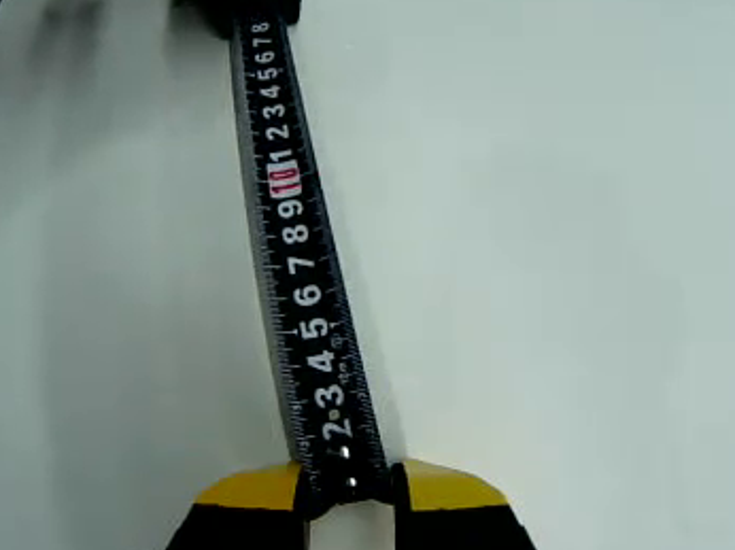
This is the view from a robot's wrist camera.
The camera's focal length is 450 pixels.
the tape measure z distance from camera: 12.6 cm
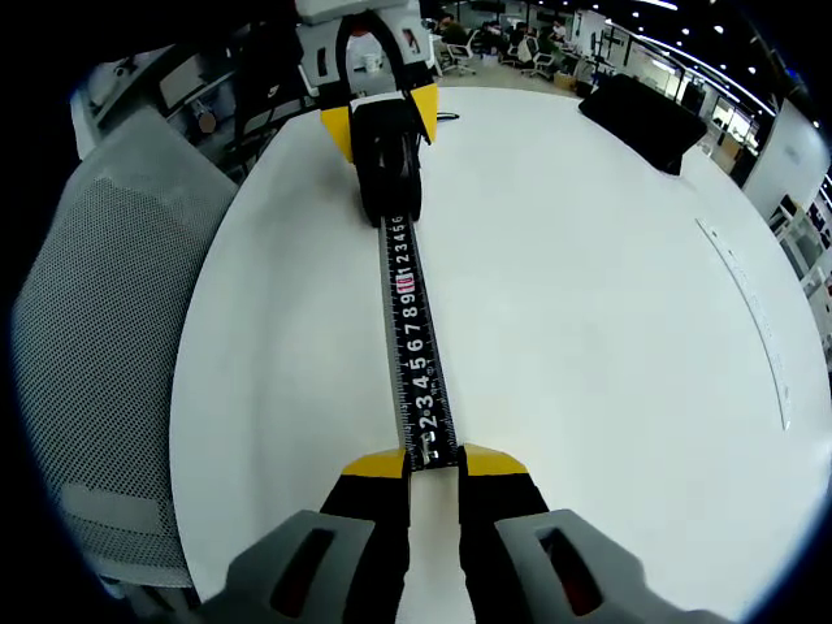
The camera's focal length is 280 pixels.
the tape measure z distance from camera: 13.1 cm
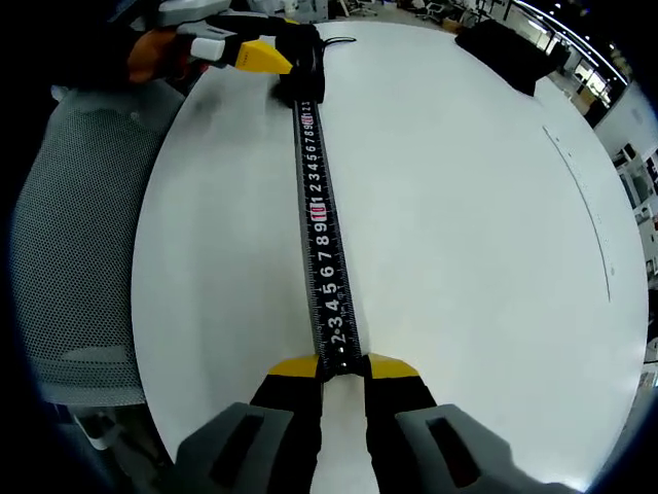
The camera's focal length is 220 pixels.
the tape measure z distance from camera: 12.4 cm
